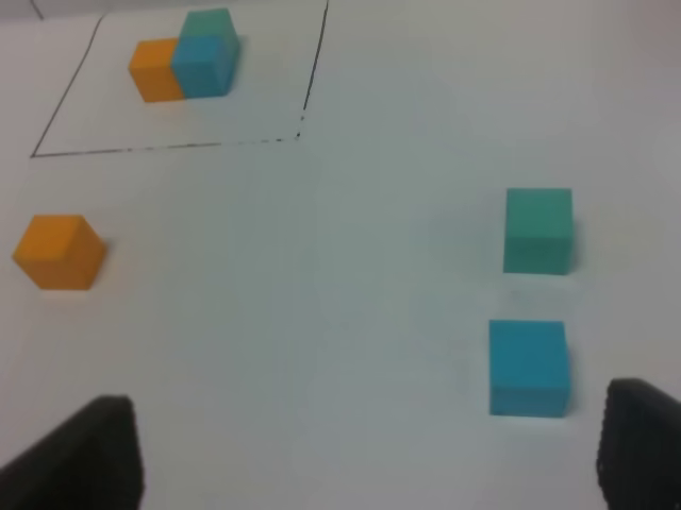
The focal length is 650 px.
> Order the blue cube at [527, 367] and the spot at pixel [413, 220] by distance to the camera: which is closest? Answer in a sentence.
Between the spot at pixel [413, 220] and the blue cube at [527, 367], the nearer to the camera turns out to be the blue cube at [527, 367].
> Taking depth into account, what's the distance between the template at [184, 63] and the blue cube at [527, 367]? Answer in a sentence.
In the real scene, the template at [184, 63] and the blue cube at [527, 367] are separated by 16 inches, point to point.
> What's the distance from my viewpoint to the template at [184, 63]? Answer in a sentence.
Seen from the camera, the template at [184, 63] lies at a depth of 22 inches.
> please estimate depth for the spot at pixel [236, 98]
Use a full sentence.
The camera's distance to the spot at pixel [236, 98] comes out to 24 inches.
> Please tell me whether the spot at pixel [288, 219] or the spot at pixel [613, 404] is farther from the camera. Answer in a sentence.
Comparing how far the spot at pixel [288, 219] and the spot at pixel [613, 404] are from the camera, the farther is the spot at pixel [288, 219].
> How far is the spot at pixel [594, 148] from me, looking through this camera? Answer in a sentence.
Seen from the camera, the spot at pixel [594, 148] lies at a depth of 19 inches.
